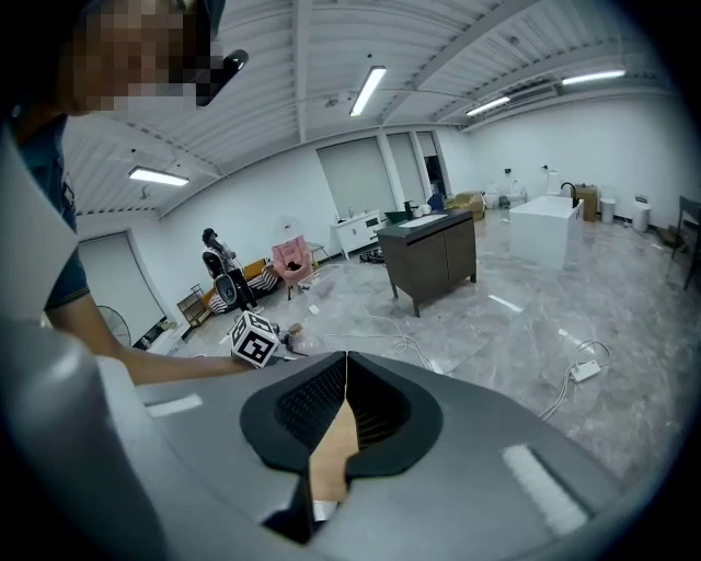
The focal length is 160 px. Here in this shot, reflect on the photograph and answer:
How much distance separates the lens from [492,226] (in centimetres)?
262.5

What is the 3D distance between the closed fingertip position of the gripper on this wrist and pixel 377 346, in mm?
1283

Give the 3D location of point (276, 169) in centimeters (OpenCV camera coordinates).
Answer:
(-158.1, -224.8, 299.0)

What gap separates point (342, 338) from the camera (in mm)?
1477

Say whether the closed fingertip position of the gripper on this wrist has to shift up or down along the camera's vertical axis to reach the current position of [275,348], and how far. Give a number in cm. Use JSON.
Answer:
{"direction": "down", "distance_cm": 8.7}

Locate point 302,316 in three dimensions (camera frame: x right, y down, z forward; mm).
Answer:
(-622, 524, 2054)

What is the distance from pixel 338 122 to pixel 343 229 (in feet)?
7.751

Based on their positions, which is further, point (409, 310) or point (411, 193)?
point (411, 193)

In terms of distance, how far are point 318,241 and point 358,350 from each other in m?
2.857

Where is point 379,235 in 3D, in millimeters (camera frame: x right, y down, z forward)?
(251, -359, 1441)

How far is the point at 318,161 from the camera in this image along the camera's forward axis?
124.74 inches

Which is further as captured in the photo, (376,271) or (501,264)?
(376,271)

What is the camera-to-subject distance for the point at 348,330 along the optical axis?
154.4 cm

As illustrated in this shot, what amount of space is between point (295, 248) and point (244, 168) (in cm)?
216.3

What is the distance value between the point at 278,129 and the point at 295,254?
92.87 inches

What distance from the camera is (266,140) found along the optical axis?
2.468 metres

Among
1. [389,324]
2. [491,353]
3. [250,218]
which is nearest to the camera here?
[491,353]

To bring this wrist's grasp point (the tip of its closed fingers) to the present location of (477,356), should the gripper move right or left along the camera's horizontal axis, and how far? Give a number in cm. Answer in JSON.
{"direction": "right", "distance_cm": 81.9}

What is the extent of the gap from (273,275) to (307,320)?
1798 millimetres

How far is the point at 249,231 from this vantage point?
3.216 m

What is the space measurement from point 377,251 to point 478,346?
2.212 meters

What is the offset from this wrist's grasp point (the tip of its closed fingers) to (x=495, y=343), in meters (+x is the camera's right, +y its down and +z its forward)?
(0.985, 0.409, 0.759)

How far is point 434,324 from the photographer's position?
1.243 meters

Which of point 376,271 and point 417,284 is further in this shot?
point 376,271

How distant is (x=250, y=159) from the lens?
2.650 meters

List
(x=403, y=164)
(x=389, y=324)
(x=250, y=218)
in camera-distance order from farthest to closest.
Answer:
(x=403, y=164) > (x=250, y=218) > (x=389, y=324)

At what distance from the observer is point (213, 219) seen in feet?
9.568
